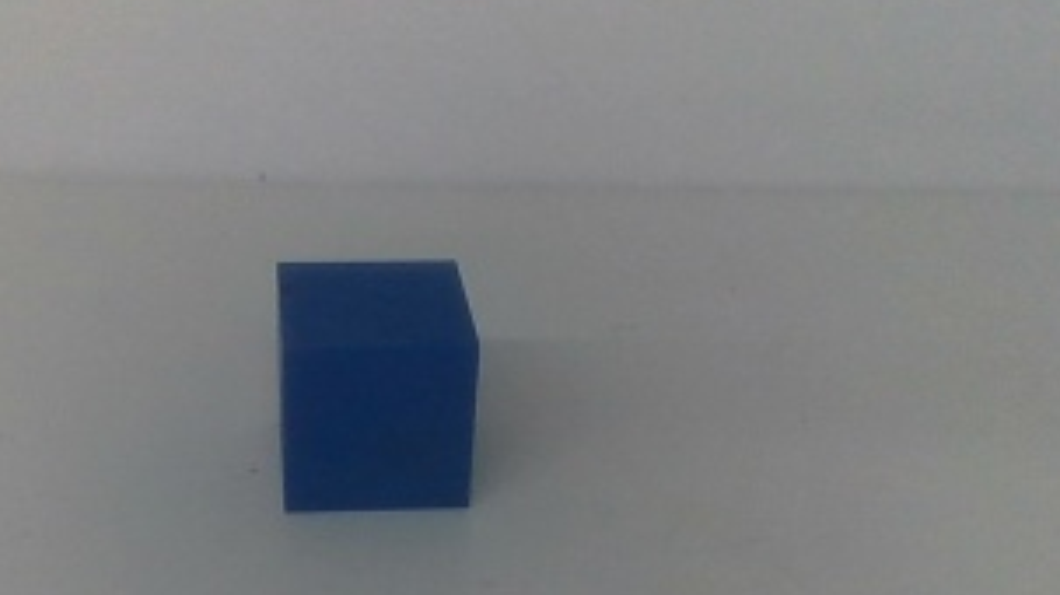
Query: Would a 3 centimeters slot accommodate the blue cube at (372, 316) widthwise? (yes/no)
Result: no
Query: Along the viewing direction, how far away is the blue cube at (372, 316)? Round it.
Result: 42 centimeters
